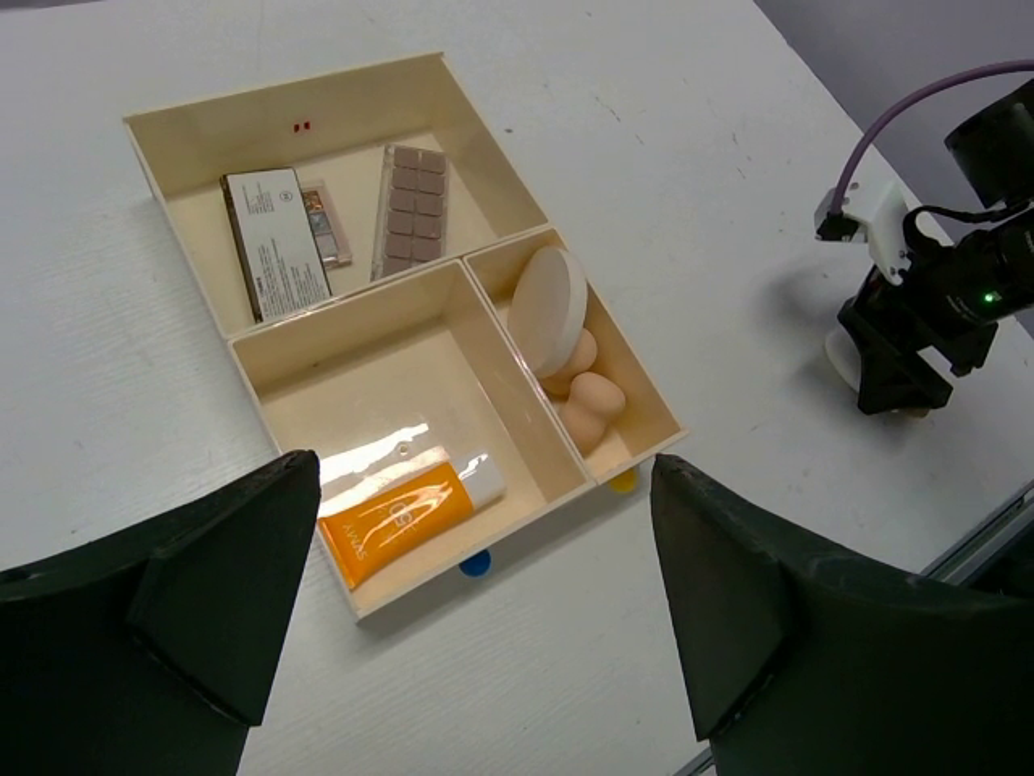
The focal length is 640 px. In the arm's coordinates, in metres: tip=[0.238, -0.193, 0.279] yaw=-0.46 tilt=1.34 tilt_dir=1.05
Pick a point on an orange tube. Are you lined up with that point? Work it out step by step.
Orange tube: at (396, 514)
Going straight down, the gripper lands at: (394, 587)
Offset right in the picture ~ 0.004 m
Offset up in the picture ~ 0.051 m
Picture right, in the arm's axes = (cos(yaw), sin(yaw)) = (cos(-0.46), sin(-0.46)) = (0.896, -0.444)
Picture up, in the arm's axes = (-sin(yaw), cos(yaw)) = (0.444, 0.896)
Move = offset right * picture right + offset up * picture up = 0.004 * (0.896, -0.444) + 0.051 * (0.444, 0.896) = (0.026, 0.044) m
Goal = tip + move = (0.238, -0.193) + (0.026, 0.044) = (0.264, -0.149) m
Distance to move = sqrt(0.026**2 + 0.044**2) = 0.051 m
Lined up (within 0.02 m)? 0.051 >= 0.02, so no
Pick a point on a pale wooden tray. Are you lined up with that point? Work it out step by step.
Pale wooden tray: at (283, 89)
Going straight down, the gripper lands at: (394, 587)
Offset right in the picture ~ -0.102 m
Offset up in the picture ~ 0.318 m
Picture right, in the arm's axes = (cos(yaw), sin(yaw)) = (cos(-0.46), sin(-0.46)) = (0.896, -0.444)
Picture up, in the arm's axes = (-sin(yaw), cos(yaw)) = (0.444, 0.896)
Move = offset right * picture right + offset up * picture up = -0.102 * (0.896, -0.444) + 0.318 * (0.444, 0.896) = (0.050, 0.330) m
Goal = tip + move = (0.238, -0.193) + (0.050, 0.330) = (0.288, 0.137) m
Distance to move = sqrt(0.050**2 + 0.330**2) = 0.334 m
Lined up (within 0.02 m)? 0.334 >= 0.02, so no
